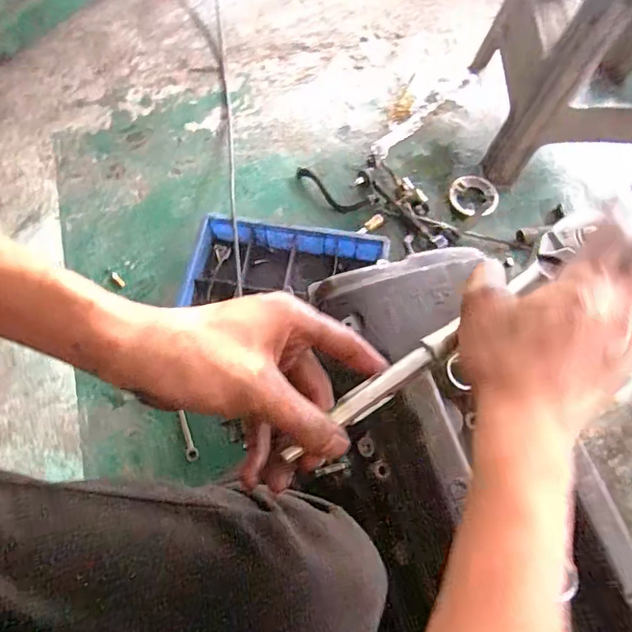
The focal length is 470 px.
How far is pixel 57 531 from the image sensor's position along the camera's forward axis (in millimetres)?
301

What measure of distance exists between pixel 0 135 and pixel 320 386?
148.2cm

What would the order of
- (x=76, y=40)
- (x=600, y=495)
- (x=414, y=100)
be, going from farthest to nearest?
(x=76, y=40), (x=414, y=100), (x=600, y=495)

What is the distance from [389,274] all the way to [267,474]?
0.926 feet

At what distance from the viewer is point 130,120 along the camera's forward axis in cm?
137.4

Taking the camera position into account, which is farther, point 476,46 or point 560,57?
point 476,46

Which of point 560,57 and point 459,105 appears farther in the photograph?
point 459,105

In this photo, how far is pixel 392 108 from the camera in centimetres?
139.3

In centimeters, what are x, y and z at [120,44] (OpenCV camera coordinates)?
(-66.0, -91.4, 157.2)

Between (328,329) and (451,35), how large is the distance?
5.318 ft

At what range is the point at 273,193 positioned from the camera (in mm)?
1294

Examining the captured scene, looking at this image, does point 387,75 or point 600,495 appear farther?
point 387,75

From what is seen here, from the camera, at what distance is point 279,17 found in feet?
5.316

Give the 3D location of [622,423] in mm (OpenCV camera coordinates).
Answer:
(672, 237, 1037)

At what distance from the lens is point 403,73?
4.823ft

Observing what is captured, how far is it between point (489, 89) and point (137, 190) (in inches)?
42.20

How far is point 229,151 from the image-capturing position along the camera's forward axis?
133.5 centimetres

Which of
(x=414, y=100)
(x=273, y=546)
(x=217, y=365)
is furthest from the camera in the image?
(x=414, y=100)

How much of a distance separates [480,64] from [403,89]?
10.24 inches

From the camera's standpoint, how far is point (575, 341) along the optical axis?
0.222 meters

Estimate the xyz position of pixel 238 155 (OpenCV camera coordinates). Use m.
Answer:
(-0.224, -0.456, 1.332)

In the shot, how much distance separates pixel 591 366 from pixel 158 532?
0.262 m

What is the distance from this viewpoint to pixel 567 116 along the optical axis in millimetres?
1108
